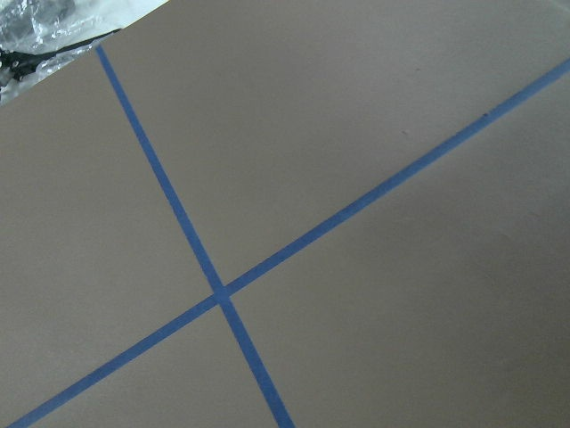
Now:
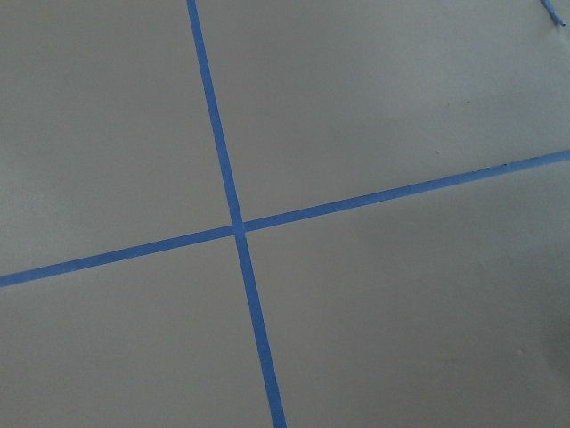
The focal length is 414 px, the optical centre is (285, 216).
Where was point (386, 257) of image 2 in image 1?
[389, 266]
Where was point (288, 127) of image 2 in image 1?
[242, 170]
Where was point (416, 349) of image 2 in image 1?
[463, 362]
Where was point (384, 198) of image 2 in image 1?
[365, 203]
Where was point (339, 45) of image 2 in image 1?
[269, 72]
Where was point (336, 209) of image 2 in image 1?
[317, 234]
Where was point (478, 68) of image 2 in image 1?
[417, 32]
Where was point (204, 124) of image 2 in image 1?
[160, 201]
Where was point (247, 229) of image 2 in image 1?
[230, 292]
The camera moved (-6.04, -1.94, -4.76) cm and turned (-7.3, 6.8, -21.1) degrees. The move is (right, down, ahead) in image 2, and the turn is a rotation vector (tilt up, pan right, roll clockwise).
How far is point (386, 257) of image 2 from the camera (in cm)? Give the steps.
In image 1: (389, 266)
Lens distortion: small
Corrected for the turn = (389, 266) rotated by (7.3, -6.8, 21.1) degrees = (324, 238)
Shift in x = 324 − 386 = -62 px
Pixels from centre = 324 − 285 = 39 px
Depth = (focal length × move right − pixels from centre × move ahead) ÷ shift = (414 × (-6.04) − 39 × (-4.76)) ÷ (-62) = (-2500.56 − (-185.64)) ÷ (-62) = -2314.92 ÷ (-62) = 37.3 cm
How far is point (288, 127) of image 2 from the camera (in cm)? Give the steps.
In image 1: (242, 170)
Lens distortion: small
Corrected for the turn = (242, 170) rotated by (7.3, -6.8, 21.1) degrees = (221, 93)
Shift in x = 221 − 288 = -67 px
Pixels from centre = 221 − 285 = -64 px
Depth = (focal length × move right − pixels from centre × move ahead) ÷ shift = (414 × (-6.04) − (-64) × (-4.76)) ÷ (-67) = (-2500.56 − 304.64) ÷ (-67) = -2805.2 ÷ (-67) = 41.9 cm
